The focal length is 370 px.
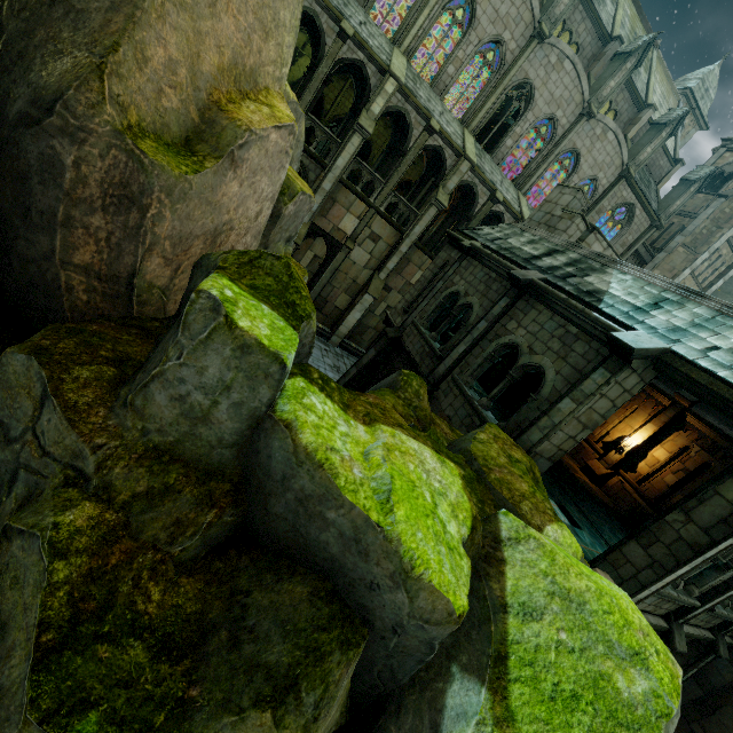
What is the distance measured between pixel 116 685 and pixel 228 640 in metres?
0.66

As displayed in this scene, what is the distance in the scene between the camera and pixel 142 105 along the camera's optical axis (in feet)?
11.3

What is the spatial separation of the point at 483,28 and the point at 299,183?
23348 millimetres

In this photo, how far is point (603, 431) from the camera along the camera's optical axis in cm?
1856

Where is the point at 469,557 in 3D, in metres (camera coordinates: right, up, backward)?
(1.03, -1.92, -3.69)

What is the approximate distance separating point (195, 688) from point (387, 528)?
5.22 feet

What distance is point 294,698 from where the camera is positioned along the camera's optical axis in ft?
7.60

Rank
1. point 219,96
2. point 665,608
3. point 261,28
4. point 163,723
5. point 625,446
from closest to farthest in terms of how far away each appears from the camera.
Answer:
point 163,723, point 219,96, point 261,28, point 665,608, point 625,446

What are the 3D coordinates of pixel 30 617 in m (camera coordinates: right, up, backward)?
(-1.91, -1.43, -2.09)

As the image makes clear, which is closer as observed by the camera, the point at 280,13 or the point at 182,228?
the point at 182,228

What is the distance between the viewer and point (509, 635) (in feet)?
10.6

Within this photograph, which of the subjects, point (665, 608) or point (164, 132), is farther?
point (665, 608)

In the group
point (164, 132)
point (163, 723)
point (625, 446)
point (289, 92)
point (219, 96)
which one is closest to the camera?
point (163, 723)

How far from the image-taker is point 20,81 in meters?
3.20

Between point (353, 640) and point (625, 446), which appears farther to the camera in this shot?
point (625, 446)

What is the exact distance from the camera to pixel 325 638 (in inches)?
98.0

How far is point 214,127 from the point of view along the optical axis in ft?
13.2

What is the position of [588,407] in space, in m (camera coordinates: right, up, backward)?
(4.56, -0.84, -7.54)

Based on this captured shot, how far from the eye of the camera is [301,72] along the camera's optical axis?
30844 millimetres

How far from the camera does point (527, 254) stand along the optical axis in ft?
38.6

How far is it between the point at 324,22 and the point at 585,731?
80.1 feet

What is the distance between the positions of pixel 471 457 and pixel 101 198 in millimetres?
5904

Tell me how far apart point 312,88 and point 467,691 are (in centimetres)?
2289
